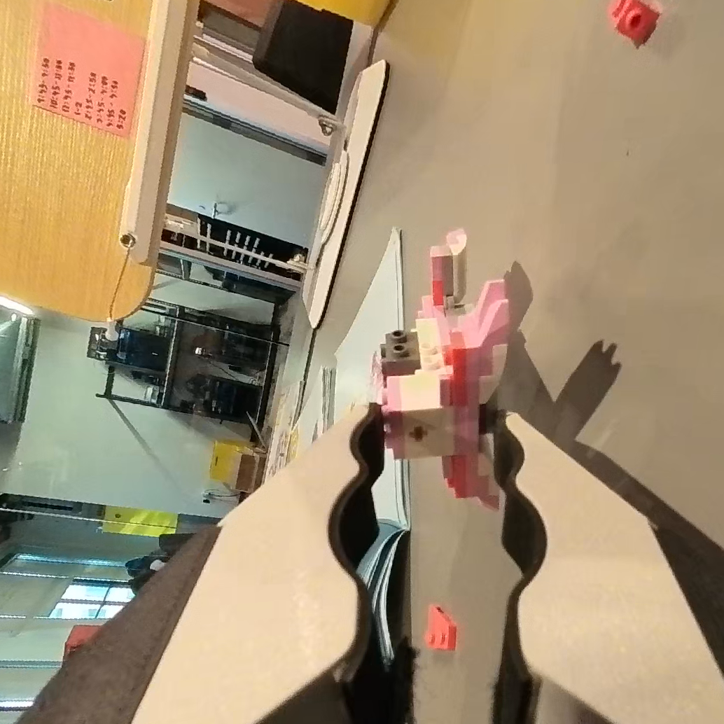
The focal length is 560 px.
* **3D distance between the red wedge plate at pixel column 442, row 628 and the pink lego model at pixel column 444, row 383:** 9.9 centimetres
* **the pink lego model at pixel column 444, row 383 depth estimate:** 13.6 centimetres
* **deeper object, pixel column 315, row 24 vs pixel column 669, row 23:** pixel column 315, row 24
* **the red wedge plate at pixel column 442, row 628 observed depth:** 18.1 centimetres
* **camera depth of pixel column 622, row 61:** 17.6 centimetres
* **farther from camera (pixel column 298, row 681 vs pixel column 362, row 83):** pixel column 362, row 83
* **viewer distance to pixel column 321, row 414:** 44.8 centimetres
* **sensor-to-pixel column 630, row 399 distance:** 13.0 centimetres
